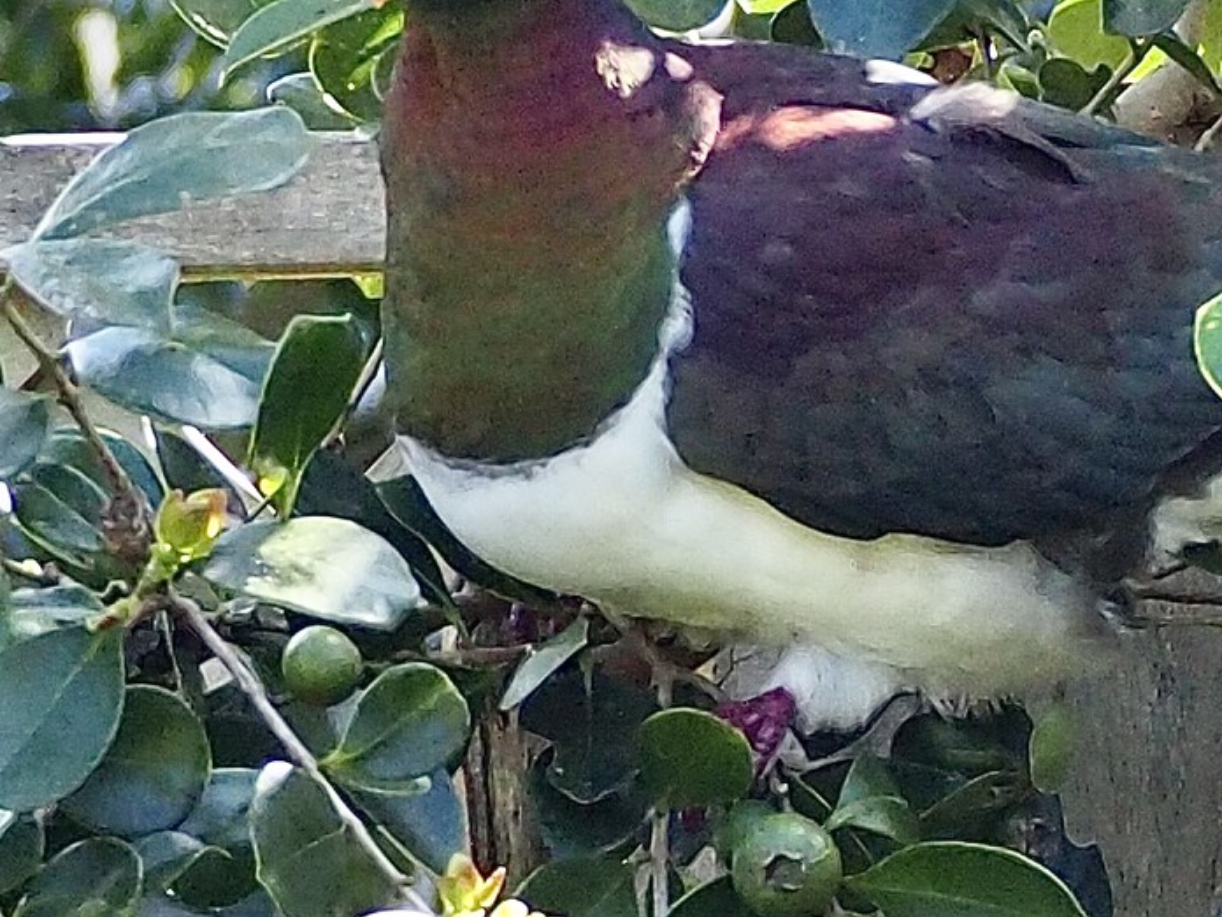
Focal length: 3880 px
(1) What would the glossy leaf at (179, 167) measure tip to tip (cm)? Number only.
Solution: 7.0
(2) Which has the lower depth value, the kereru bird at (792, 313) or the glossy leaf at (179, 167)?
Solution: glossy leaf
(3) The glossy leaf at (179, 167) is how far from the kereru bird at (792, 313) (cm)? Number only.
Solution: 22.5
